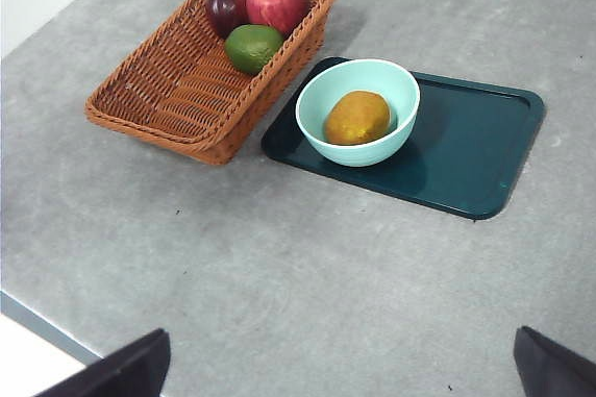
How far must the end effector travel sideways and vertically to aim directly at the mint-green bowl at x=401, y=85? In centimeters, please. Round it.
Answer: right: 6 centimeters, up: 4 centimeters
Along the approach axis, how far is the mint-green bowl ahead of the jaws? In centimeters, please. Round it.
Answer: 38 centimeters
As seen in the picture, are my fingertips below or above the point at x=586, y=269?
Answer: below
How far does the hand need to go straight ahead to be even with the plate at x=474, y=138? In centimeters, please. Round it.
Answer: 37 centimeters
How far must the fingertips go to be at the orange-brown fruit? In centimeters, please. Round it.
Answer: 36 centimeters
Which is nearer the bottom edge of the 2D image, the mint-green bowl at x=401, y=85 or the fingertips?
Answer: the fingertips
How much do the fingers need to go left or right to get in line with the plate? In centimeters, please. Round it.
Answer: right: 13 centimeters
